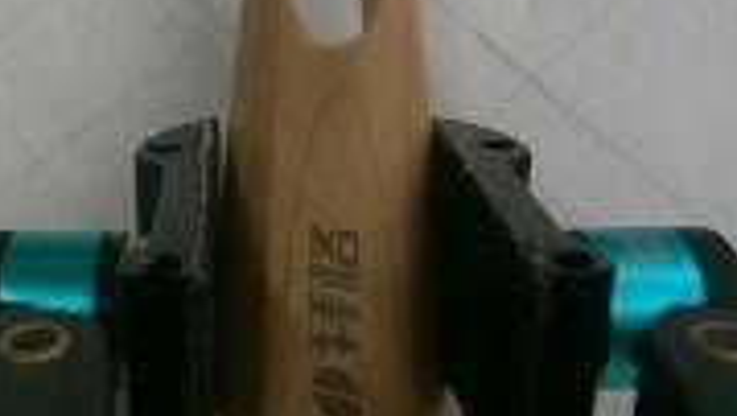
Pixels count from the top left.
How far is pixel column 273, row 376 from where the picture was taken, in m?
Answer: 0.073
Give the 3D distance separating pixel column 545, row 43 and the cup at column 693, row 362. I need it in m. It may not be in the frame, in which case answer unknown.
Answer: unknown
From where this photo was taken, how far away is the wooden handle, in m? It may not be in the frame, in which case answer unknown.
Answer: 0.083
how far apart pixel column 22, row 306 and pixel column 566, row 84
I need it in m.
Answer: 0.079
